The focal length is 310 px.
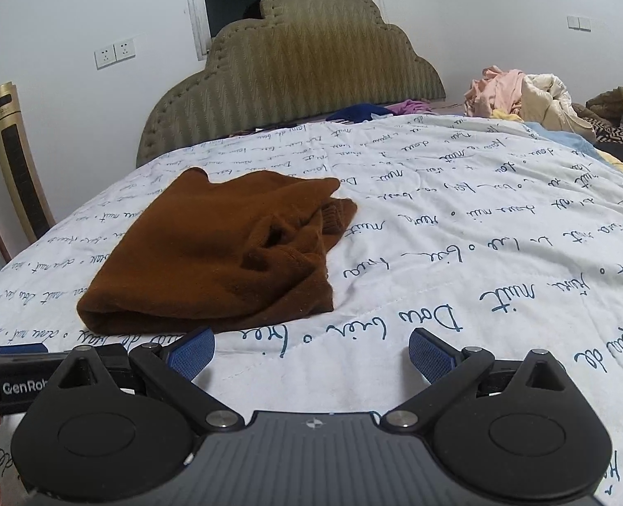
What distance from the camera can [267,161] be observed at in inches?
21.30

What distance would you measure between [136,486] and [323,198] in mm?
250

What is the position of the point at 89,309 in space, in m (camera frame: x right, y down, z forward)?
(-0.158, 0.039, 0.176)

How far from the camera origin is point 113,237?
1.141 feet

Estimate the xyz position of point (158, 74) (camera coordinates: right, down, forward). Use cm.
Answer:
(-62.7, -72.7, 98.8)

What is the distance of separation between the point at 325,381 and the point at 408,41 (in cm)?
213.2

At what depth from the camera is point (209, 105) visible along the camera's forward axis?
3.695 feet

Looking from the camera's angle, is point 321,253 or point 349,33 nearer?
point 321,253

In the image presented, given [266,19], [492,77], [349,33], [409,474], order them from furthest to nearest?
[349,33], [266,19], [492,77], [409,474]

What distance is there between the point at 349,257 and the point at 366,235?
3.9 centimetres

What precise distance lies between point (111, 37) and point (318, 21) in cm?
97.7

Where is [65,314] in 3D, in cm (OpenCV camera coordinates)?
(-22.9, 5.6, 21.5)

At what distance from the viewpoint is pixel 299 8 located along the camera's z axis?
3.744 feet

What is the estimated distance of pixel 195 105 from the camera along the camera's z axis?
3.576 ft

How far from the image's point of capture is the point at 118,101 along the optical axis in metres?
0.938

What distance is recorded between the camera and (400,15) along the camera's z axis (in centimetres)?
148.4

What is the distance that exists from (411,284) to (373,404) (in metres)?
0.093

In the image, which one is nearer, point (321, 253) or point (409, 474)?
point (409, 474)

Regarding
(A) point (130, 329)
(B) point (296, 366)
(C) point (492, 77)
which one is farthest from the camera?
(C) point (492, 77)

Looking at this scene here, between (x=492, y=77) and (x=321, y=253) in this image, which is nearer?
(x=321, y=253)

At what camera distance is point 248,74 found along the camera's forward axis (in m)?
1.158

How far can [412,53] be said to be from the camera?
1.637 m

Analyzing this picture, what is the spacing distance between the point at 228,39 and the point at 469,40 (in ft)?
5.432
